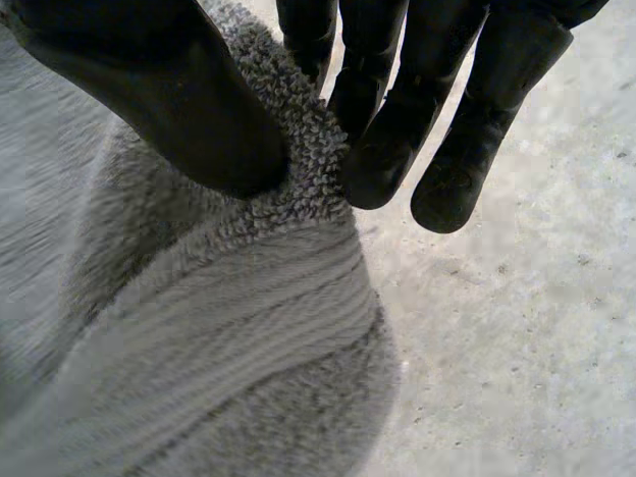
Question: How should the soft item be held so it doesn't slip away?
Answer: Pinch a thick fold firmly.

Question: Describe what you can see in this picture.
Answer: A black robotic hand is pinching a grey terry towel above a pale, speckled surface.

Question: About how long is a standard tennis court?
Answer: A standard tennis court is about 23.8 metres long.

Question: How far from the spot at (539, 311) is the point seen at (523, 349)? [centimetres] Digits only.
Answer: 5.5

